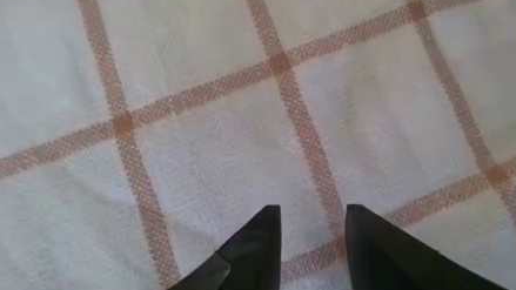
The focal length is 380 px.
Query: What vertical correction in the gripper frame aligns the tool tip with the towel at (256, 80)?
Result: Up: 3.5 centimetres.
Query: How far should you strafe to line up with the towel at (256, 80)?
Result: Left: 2.0 centimetres.
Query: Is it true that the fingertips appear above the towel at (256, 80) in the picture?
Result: No.
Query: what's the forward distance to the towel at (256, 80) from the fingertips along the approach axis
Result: 4.7 centimetres.
